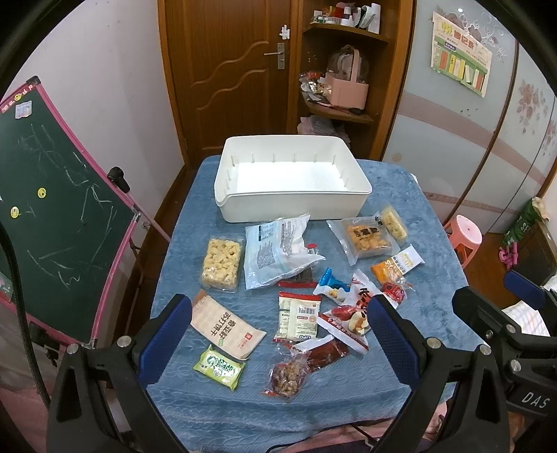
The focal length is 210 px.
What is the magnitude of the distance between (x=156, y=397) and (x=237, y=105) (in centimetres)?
157.8

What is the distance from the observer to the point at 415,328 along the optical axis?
71mm

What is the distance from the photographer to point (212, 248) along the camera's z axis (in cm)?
37.1

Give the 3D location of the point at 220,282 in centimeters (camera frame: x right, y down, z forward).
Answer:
(-9.1, 7.3, 33.3)

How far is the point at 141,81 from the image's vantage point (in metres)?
0.806

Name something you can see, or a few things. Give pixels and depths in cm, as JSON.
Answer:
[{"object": "blue table", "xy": [404, 214], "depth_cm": 47.2}, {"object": "white bin", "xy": [292, 202], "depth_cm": 39.9}]

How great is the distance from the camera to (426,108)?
64.6cm

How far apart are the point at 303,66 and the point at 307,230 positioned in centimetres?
121.5

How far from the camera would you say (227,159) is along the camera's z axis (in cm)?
51.9

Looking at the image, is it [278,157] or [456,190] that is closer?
[278,157]

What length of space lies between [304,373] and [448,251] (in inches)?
17.36

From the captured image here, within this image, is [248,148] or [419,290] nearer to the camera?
[419,290]

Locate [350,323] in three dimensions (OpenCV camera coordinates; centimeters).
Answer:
(10.5, 12.2, 27.3)

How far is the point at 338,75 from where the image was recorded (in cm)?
75.2

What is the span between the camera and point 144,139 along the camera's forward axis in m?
1.012

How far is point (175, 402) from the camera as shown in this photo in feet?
0.729

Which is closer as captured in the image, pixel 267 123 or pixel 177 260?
pixel 177 260

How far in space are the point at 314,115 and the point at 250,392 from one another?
149.3 cm
